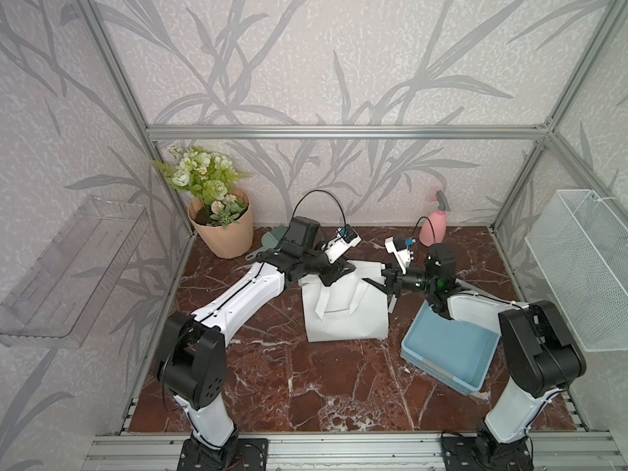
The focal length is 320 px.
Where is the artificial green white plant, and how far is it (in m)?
(211, 175), 0.960 m
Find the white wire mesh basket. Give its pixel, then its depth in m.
(615, 300), 0.622 m
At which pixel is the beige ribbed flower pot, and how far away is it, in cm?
(230, 240), 104.9 cm
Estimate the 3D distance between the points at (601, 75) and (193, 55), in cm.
102.9
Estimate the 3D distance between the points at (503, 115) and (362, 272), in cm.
64.0
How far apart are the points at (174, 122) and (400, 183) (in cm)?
74.6
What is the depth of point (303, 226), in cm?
67.0
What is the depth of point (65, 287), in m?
0.700
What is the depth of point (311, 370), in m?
0.886
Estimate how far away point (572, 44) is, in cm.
80.8
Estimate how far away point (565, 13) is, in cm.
76.2
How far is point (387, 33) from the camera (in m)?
0.789
